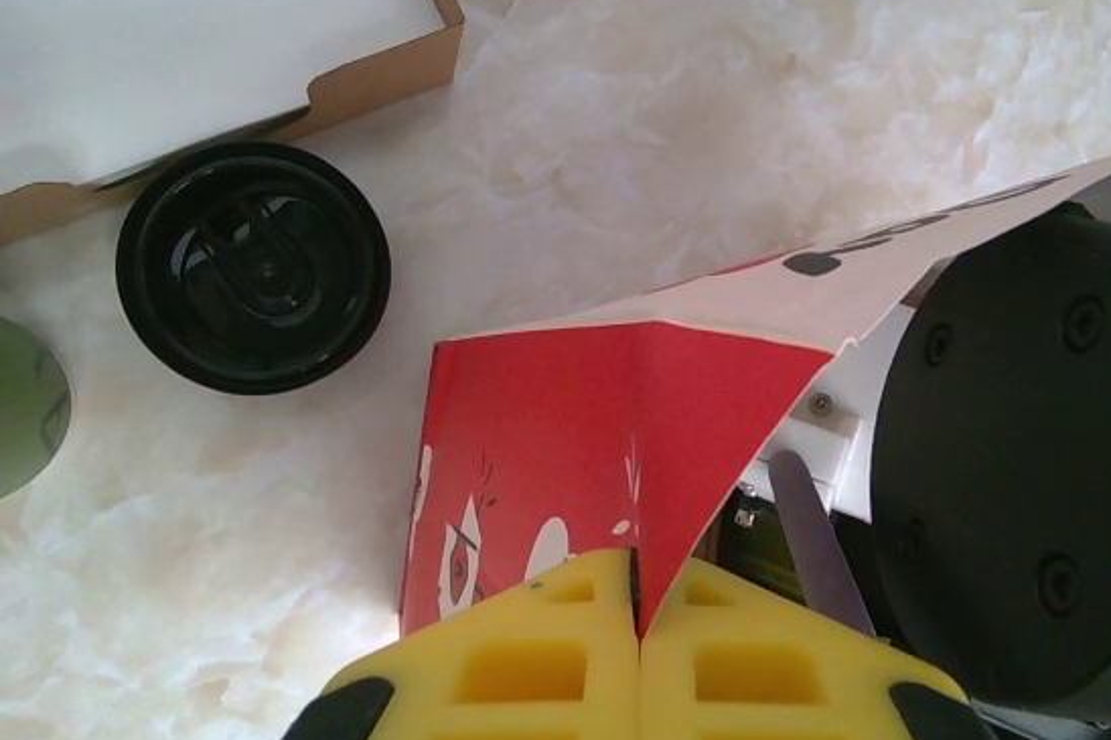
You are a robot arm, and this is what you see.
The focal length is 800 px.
**From which side should air be blown at the black round lid to move it away from the photo's middle, left or right?**
right

**To look directly at the black round lid, should a person sharing the camera's viewpoint turn left or right?**
left

